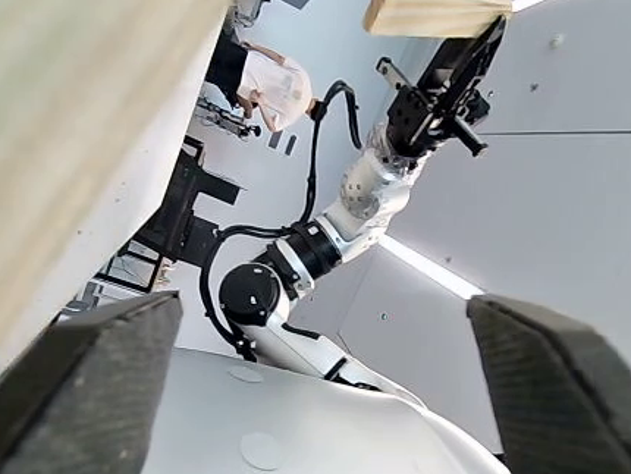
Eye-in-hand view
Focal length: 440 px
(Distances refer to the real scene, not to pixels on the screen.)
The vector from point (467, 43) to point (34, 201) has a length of 341 millimetres.
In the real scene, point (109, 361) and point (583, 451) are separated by 70 millimetres, point to point.
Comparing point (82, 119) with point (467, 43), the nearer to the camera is point (82, 119).
